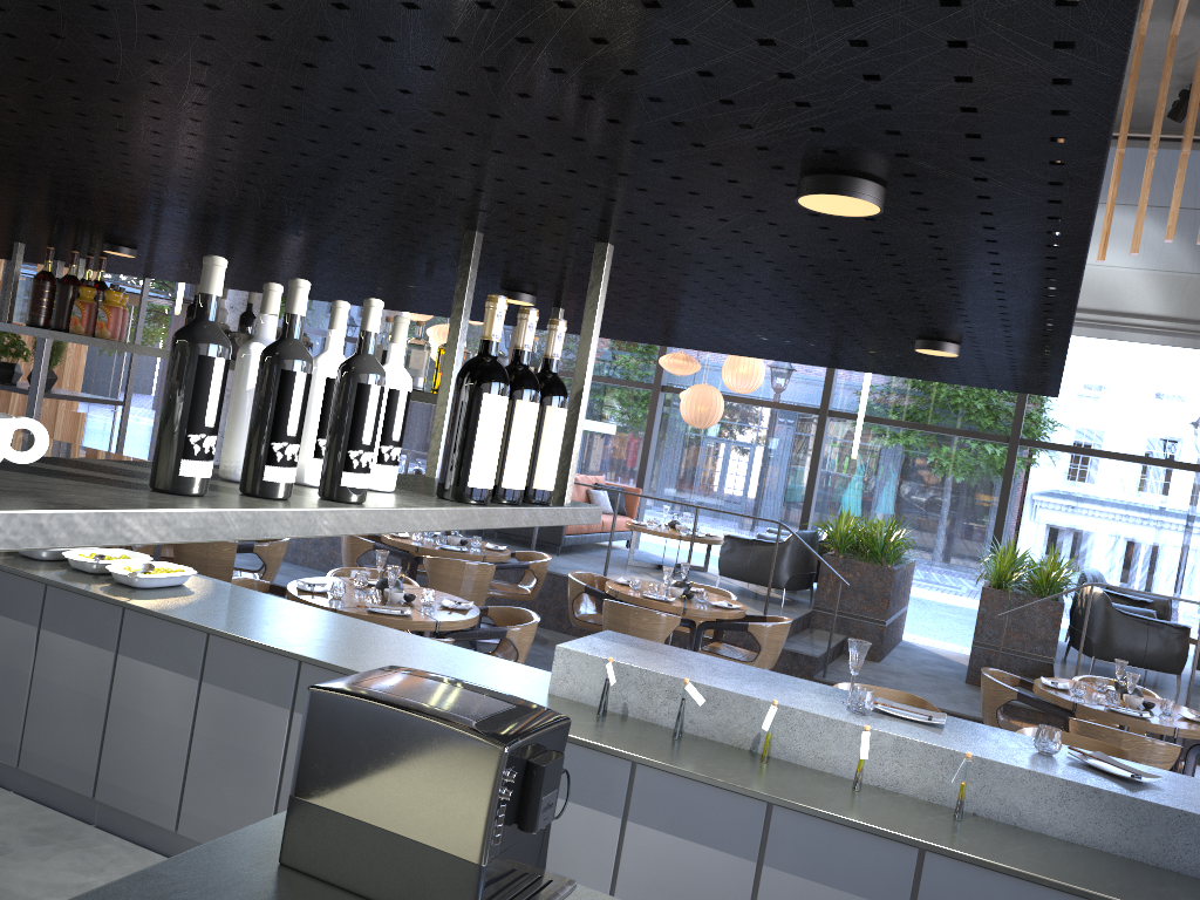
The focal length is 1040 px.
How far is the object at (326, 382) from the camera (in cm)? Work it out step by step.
Endpoints: (342, 300), (304, 486)
Actual span: about 31.0 cm
Span in pixels = sqrt((342 - 304)^2 + (486 - 300)^2) = 190 px
Depth = focal length * actual span / span in pixels = 1040 * 31.0 / 190 = 169.7 cm
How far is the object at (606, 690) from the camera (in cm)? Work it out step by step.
Endpoints: (613, 658), (602, 717)
Actual span: about 21.0 cm
Span in pixels = sqrt((613 - 602)^2 + (717 - 658)^2) = 60 px
Depth = focal length * actual span / span in pixels = 1040 * 21.0 / 60 = 364.0 cm
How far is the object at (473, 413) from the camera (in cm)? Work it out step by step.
Endpoints: (499, 295), (462, 502)
Actual span: about 38.2 cm
Span in pixels = sqrt((499 - 462)^2 + (502 - 295)^2) = 210 px
Depth = focal length * actual span / span in pixels = 1040 * 38.2 / 210 = 189.2 cm
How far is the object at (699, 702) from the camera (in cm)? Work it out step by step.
Endpoints: (690, 680), (676, 740)
Actual span: about 21.1 cm
Span in pixels = sqrt((690 - 676)^2 + (740 - 680)^2) = 62 px
Depth = focal length * actual span / span in pixels = 1040 * 21.1 / 62 = 353.9 cm
